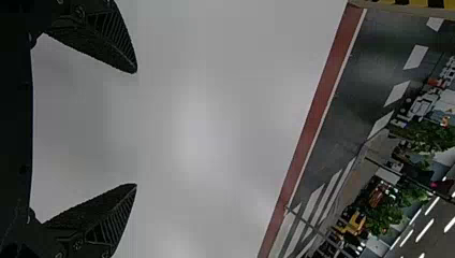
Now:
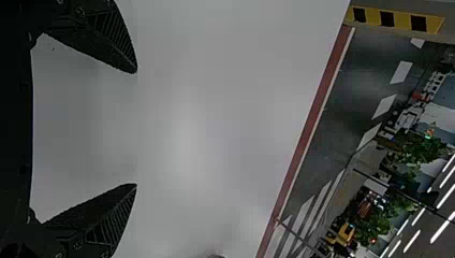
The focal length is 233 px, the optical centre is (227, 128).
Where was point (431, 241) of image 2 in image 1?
[445, 230]
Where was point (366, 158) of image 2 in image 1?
[377, 147]
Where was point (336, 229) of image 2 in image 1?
[346, 218]
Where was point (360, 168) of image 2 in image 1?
[371, 156]
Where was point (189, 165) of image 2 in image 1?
[197, 127]
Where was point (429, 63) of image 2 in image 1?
[446, 48]
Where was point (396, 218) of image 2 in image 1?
[408, 208]
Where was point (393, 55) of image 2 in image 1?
[406, 38]
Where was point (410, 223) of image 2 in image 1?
[423, 212]
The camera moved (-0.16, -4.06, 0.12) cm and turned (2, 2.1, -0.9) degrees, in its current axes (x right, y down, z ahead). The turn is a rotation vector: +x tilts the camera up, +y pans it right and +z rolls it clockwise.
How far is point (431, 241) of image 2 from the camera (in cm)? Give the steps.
In image 1: (445, 230)
Lens distortion: small
Corrected for the turn = (445, 230) rotated by (-2, -2.1, 0.9) degrees = (431, 240)
Parallax in y = 240 − 241 = -1 px, too small to triangulate
Depth ≈ 698.6 cm
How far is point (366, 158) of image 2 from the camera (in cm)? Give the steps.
In image 1: (377, 147)
Lens distortion: small
Corrected for the turn = (377, 147) rotated by (-2, -2.1, 0.9) degrees = (365, 157)
Parallax in x = 365 − 366 = -1 px, too small to triangulate
Depth ≈ 761.5 cm
